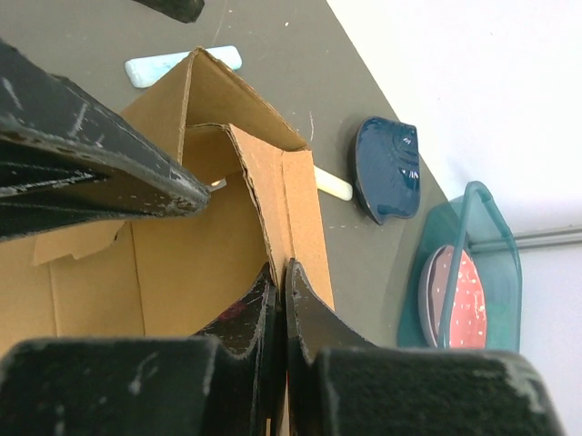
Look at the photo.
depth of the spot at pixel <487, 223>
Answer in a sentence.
The spot at pixel <487, 223> has a depth from the camera of 0.673 metres.

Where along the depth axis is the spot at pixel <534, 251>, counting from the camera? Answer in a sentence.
The spot at pixel <534, 251> appears at a camera distance of 0.703 metres.

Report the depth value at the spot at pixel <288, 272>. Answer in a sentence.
The z-distance from the camera to the spot at pixel <288, 272> is 0.128 metres.

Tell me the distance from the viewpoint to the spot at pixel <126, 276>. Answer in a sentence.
The spot at pixel <126, 276> is at a depth of 0.231 metres.

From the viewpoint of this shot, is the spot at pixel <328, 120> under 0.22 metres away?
No

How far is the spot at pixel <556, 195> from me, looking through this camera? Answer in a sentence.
Measured from the camera, the spot at pixel <556, 195> is 0.625 metres away.

